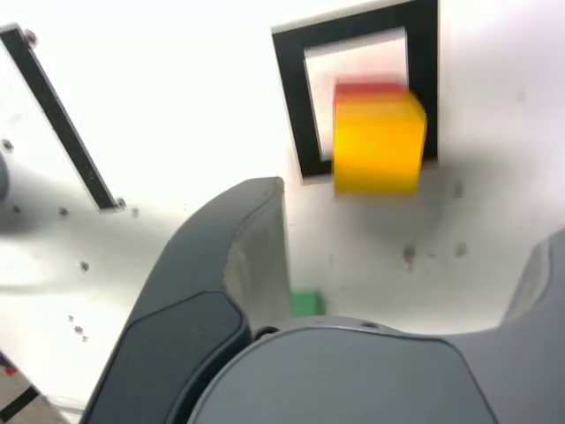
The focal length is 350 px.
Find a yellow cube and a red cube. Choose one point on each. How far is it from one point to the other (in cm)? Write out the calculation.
Yellow cube: pixel (378, 142), depth ≈ 16.7 cm
Red cube: pixel (369, 87), depth ≈ 21.4 cm
Offset across the image ≈ 4.4 cm
Depth offset = 21.4 − 16.7 = 4.7 cm
Straight-line distance = √(offset across the image² + depth offset²) = √(4.4² + 4.7²) = 6.4 cm
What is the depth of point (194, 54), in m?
0.228
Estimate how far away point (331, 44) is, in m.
0.213
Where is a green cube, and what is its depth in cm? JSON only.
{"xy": [305, 303], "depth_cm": 31.8}
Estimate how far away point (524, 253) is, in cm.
26.9
